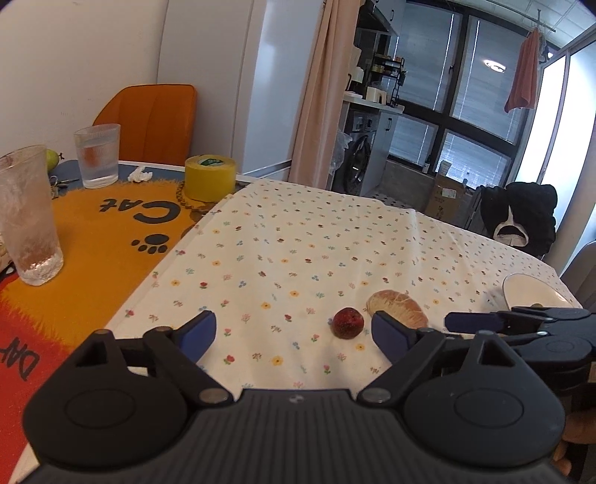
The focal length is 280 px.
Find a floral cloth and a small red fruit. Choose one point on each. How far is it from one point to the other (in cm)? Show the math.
Floral cloth: pixel (280, 256), depth ≈ 29.7 cm
Small red fruit: pixel (348, 321), depth ≈ 21.2 cm
Offset in the image plane ≈ 7.7 cm
Depth offset = 29.7 - 21.2 = 8.5 cm
Straight-line distance = sqrt(offset in the image plane^2 + depth offset^2) = sqrt(7.7^2 + 8.5^2) = 11.5 cm
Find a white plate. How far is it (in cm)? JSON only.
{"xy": [522, 289], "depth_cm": 28.0}
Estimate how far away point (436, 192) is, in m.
2.203
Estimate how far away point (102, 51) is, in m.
0.638
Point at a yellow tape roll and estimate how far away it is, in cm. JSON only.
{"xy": [209, 175], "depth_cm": 36.5}
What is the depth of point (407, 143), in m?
2.524
